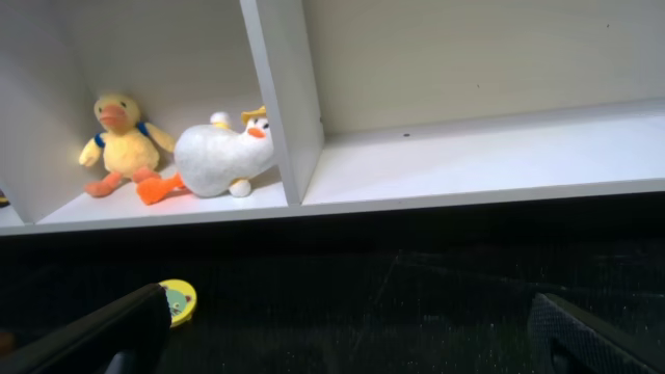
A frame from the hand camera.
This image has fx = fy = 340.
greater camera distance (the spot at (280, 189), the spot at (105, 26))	spot at (105, 26)
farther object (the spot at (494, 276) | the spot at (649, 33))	spot at (649, 33)
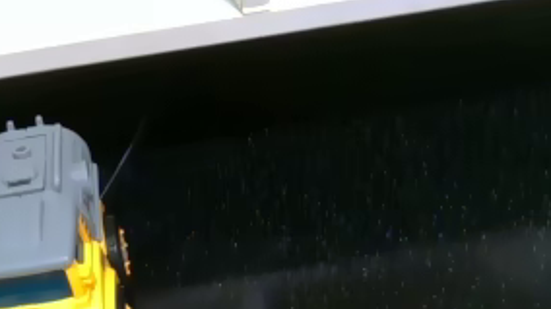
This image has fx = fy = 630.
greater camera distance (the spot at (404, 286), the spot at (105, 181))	spot at (105, 181)
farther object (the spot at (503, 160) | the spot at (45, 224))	spot at (503, 160)
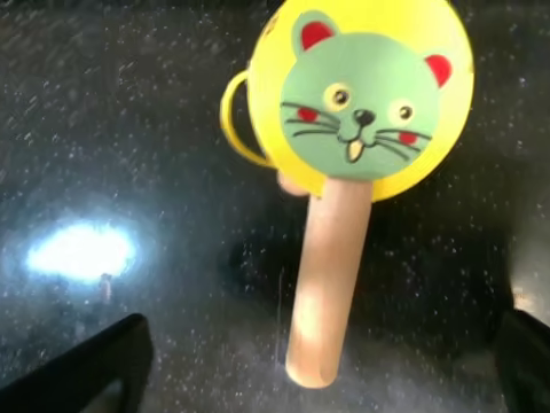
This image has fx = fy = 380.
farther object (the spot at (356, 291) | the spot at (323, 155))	spot at (356, 291)
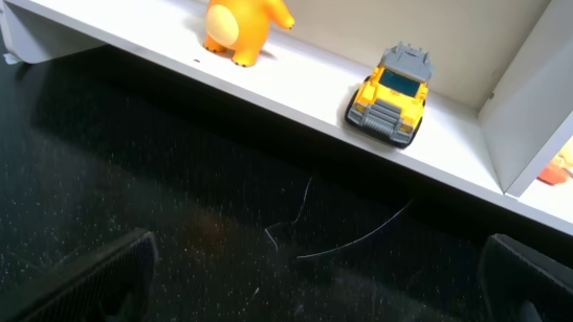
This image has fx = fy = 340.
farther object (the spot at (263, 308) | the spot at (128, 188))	spot at (128, 188)
